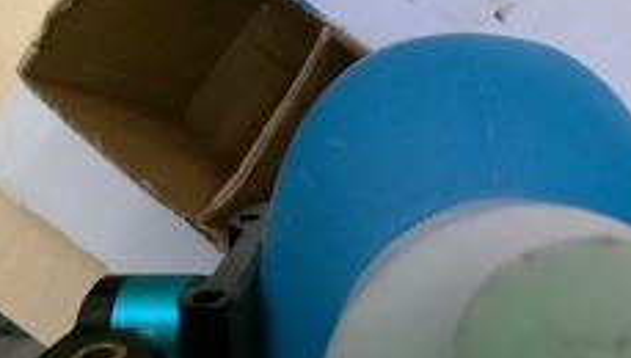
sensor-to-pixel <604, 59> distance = 36.9 centimeters
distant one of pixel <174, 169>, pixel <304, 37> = pixel <304, 37>
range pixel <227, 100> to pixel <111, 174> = 10.1 centimeters
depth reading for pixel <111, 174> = 45.0 centimeters
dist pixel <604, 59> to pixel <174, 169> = 27.0 centimeters
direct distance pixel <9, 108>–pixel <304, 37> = 22.1 centimeters
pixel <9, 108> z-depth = 46.5 centimeters
